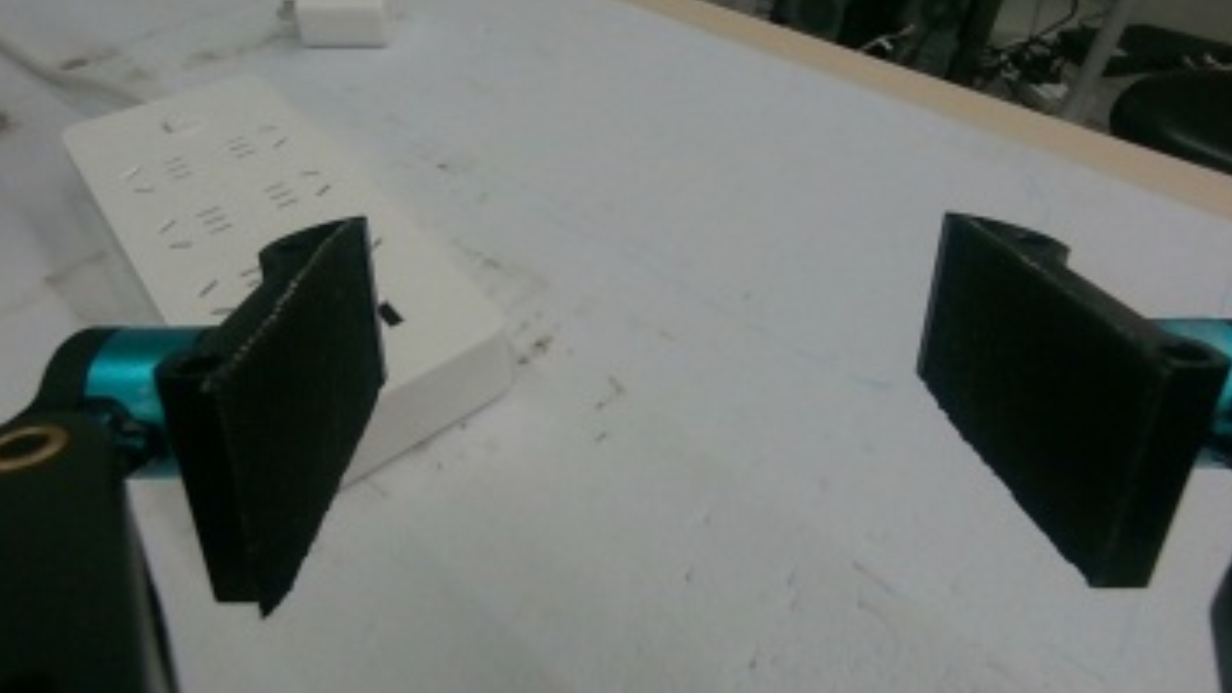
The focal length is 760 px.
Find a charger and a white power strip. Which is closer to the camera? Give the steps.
Charger: pixel (341, 12), depth: about 43.3 cm
White power strip: pixel (211, 173), depth: about 29.7 cm
Comparison: 29.7 < 43.3
Closer to the camera: white power strip
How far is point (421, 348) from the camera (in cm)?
23.1
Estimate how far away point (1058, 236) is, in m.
0.326
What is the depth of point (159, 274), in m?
0.253
